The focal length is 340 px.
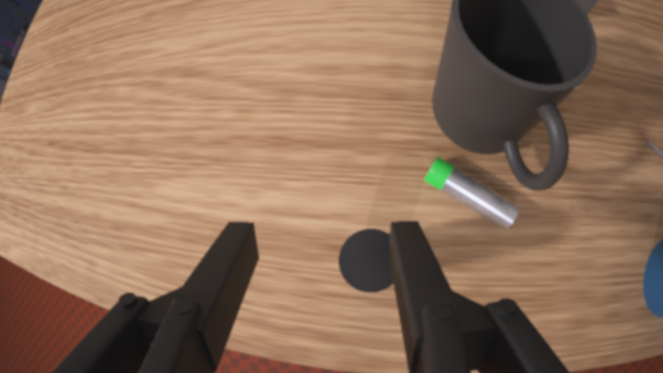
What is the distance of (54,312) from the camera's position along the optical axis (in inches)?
51.47

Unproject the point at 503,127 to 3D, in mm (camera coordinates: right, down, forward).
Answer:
(94, -32, 167)

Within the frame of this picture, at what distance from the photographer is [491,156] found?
22.0 centimetres

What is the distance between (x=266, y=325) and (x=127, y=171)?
185mm

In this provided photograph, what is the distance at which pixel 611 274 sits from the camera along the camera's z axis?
18.7 cm

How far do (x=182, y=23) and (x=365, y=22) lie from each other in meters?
0.186

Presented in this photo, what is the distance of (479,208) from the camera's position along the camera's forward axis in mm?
202

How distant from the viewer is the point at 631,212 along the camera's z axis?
19.0cm

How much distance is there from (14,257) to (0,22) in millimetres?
1292

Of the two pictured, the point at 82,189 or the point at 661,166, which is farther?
the point at 82,189

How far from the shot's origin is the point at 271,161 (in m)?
0.248

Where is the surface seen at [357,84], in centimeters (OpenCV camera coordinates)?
(1.9, -7.6, 24.7)

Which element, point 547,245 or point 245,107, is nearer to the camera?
point 547,245

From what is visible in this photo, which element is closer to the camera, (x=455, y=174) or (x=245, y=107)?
(x=455, y=174)

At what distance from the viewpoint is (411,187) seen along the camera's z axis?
227mm

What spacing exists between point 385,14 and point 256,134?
0.145m

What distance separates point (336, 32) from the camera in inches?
10.18

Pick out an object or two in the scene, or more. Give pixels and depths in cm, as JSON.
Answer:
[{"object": "cylinder", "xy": [367, 261], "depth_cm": 14.3}, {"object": "battery", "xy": [472, 193], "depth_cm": 20.1}, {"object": "mug", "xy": [523, 46], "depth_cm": 18.7}]
